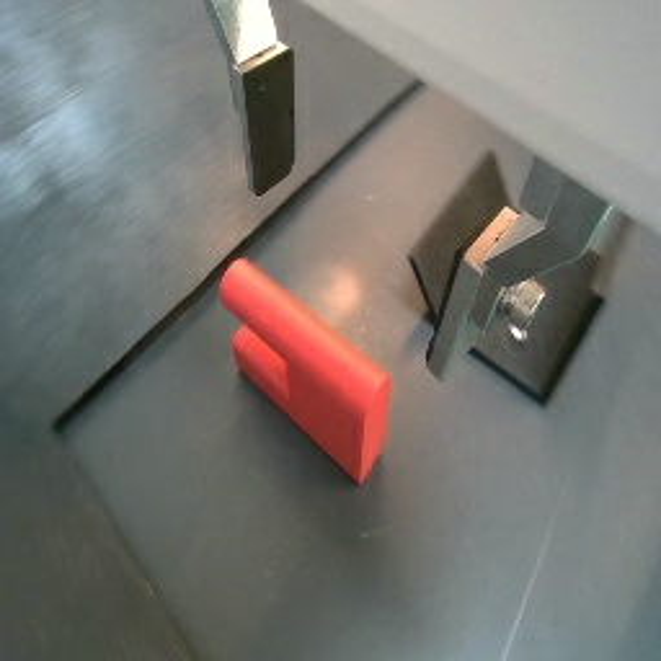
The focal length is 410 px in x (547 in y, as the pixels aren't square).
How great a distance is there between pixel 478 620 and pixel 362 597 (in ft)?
0.186

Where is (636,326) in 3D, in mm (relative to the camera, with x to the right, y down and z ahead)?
(218, -3, 278)

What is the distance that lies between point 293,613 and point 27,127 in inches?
10.42

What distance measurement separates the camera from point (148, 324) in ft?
0.903

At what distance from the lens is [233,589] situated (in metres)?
0.205

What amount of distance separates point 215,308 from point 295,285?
60 millimetres

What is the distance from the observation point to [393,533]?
21.6 centimetres

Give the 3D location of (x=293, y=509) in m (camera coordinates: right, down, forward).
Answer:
(-0.017, 0.074, 0.224)

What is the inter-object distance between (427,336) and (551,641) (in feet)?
0.473

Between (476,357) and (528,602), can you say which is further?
(476,357)

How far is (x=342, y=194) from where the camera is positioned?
0.356 metres

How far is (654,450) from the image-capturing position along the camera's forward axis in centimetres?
23.4

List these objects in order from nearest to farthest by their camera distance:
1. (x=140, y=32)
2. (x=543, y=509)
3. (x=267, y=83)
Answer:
1. (x=267, y=83)
2. (x=543, y=509)
3. (x=140, y=32)

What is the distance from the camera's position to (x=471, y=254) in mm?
107

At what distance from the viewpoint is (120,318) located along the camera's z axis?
0.874ft

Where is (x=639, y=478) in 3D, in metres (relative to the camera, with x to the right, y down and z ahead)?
(0.178, 0.062, 0.226)

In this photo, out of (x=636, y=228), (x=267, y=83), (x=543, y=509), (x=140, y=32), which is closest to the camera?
(x=267, y=83)

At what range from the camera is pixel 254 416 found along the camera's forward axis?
9.96 inches

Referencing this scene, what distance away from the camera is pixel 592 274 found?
29.2 centimetres

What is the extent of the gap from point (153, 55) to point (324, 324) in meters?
0.209

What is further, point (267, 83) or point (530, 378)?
point (530, 378)

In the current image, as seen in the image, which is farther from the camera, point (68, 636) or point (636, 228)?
point (636, 228)

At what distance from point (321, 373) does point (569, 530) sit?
0.486 ft
